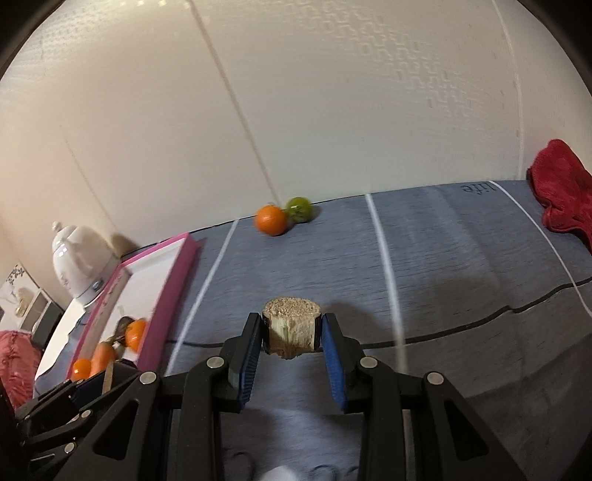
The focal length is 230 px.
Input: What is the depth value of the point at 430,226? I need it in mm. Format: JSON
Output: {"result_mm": 190}
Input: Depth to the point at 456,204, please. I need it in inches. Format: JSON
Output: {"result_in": 8}
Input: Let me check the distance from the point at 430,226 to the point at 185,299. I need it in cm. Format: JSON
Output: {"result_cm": 27}
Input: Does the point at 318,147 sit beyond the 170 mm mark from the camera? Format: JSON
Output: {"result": true}
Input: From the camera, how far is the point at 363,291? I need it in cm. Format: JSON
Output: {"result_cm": 17}
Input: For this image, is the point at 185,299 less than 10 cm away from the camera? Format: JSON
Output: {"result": false}
